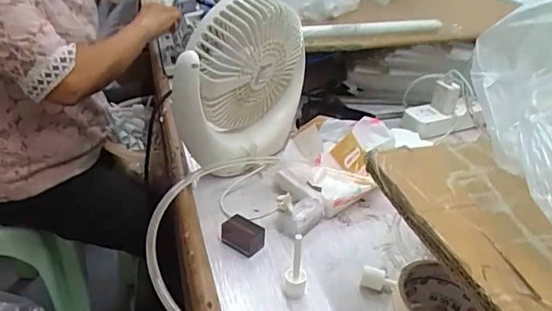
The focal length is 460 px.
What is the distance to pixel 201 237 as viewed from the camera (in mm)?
468

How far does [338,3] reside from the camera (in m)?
0.77

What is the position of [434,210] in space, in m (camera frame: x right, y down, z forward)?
(0.104, 0.036, 0.296)

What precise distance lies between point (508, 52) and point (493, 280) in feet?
0.61

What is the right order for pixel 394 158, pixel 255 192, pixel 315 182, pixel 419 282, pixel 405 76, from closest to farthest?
pixel 394 158
pixel 419 282
pixel 315 182
pixel 255 192
pixel 405 76

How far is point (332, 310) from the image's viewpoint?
413mm

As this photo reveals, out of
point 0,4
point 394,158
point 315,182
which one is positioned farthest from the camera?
point 0,4

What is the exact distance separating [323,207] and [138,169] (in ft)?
1.90

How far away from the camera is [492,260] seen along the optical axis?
9.89 inches

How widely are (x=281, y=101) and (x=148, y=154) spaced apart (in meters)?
0.45

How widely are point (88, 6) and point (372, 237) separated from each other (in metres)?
0.70

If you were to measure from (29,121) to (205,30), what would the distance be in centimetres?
47.9

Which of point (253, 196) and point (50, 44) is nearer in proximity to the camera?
point (253, 196)

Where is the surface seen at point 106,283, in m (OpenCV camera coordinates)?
(-0.452, 0.342, 1.276)

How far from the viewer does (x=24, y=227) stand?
90.3 cm

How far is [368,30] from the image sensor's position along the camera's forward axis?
0.70 m

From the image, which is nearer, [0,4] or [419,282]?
[419,282]

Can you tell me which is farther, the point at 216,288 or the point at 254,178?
the point at 254,178

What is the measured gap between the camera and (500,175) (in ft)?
1.08

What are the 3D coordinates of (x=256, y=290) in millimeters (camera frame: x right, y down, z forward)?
(-17, 120, 416)

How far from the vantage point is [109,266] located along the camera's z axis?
1262mm

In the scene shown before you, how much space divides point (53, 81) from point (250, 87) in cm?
32.3

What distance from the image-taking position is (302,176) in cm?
52.1
